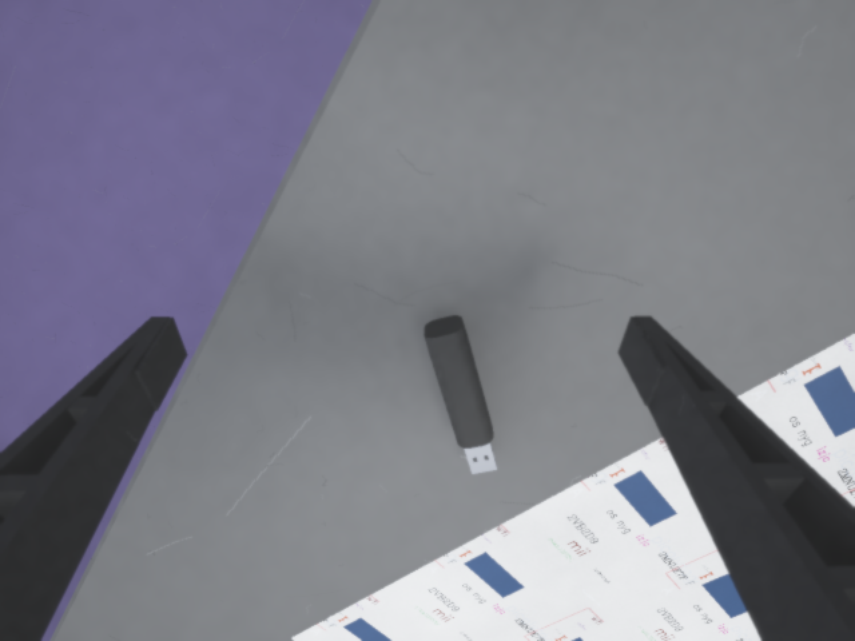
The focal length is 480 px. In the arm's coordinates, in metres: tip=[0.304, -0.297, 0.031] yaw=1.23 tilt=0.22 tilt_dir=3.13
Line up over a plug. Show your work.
Plug: pixel (461, 390)
Spot straight below the gripper: (417, 268)
Error right in the picture ≈ 0.013 m
Error up in the picture ≈ -0.031 m
Picture right, in the arm's axes = (cos(yaw), sin(yaw)) = (cos(1.23), sin(1.23)) = (0.334, 0.942)
Picture up, in the arm's axes = (-sin(yaw), cos(yaw)) = (-0.942, 0.334)
Move = error right × picture right + error up × picture up = 0.013 × (0.334, 0.942) + (-0.031) × (-0.942, 0.334) = (0.034, 0.002) m
Goal = tip + move = (0.304, -0.297) + (0.034, 0.002) = (0.338, -0.295) m
Length of the move = √(0.034² + 0.002²) = 0.034 m
Lined up before the move (within 0.02 m)? 0.034 ≥ 0.02, so no
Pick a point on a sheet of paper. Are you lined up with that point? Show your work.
Sheet of paper: pixel (612, 545)
Spot straight below the gripper: (417, 268)
Error right in the picture ≈ 0.072 m
Error up in the picture ≈ -0.105 m
Picture right, in the arm's axes = (cos(yaw), sin(yaw)) = (cos(1.23), sin(1.23)) = (0.334, 0.942)
Picture up, in the arm's axes = (-sin(yaw), cos(yaw)) = (-0.942, 0.334)
Move = error right × picture right + error up × picture up = 0.072 × (0.334, 0.942) + (-0.105) × (-0.942, 0.334) = (0.123, 0.033) m
Goal = tip + move = (0.304, -0.297) + (0.123, 0.033) = (0.427, -0.264) m
Length of the move = √(0.123² + 0.033²) = 0.127 m
Lined up (within 0.02 m)? 0.127 ≥ 0.02, so no
